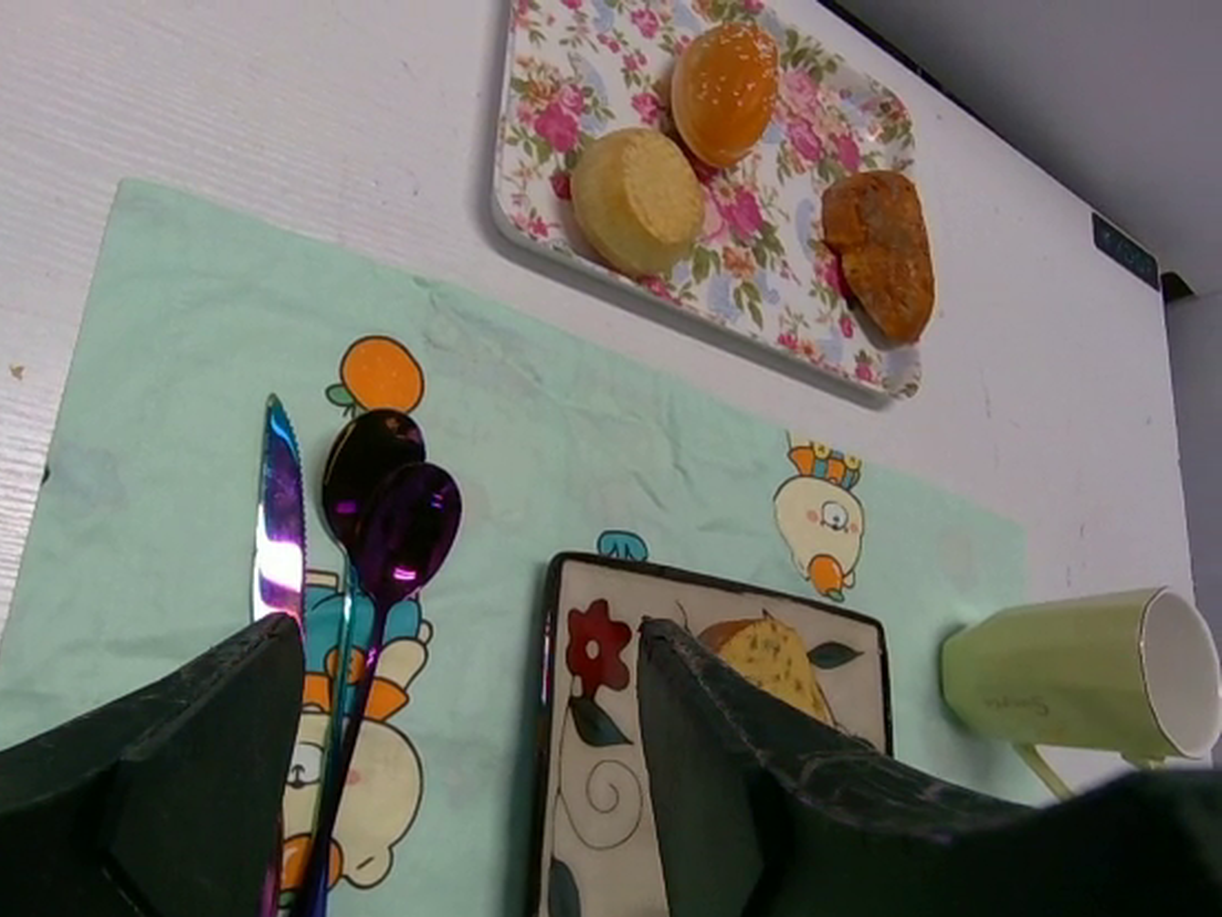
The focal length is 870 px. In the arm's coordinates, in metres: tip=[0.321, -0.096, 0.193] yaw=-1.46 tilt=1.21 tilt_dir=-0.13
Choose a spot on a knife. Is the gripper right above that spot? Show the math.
Knife: pixel (281, 476)
Where the gripper would land: (208, 696)
Error right in the image ≈ 0.019 m
Error up in the image ≈ 0.080 m
Image right, in the arm's axes = (cos(yaw), sin(yaw)) = (cos(-1.46), sin(-1.46)) = (0.111, -0.994)
Image up, in the arm's axes = (-sin(yaw), cos(yaw)) = (0.994, 0.111)
Move = error right × image right + error up × image up = 0.019 × (0.111, -0.994) + 0.080 × (0.994, 0.111) = (0.082, -0.010) m
Goal = tip + move = (0.321, -0.096) + (0.082, -0.010) = (0.403, -0.106) m
Distance to move = √(0.082² + (-0.010)²) = 0.083 m
Lined up (within 0.02 m)? 0.083 ≥ 0.02, so no
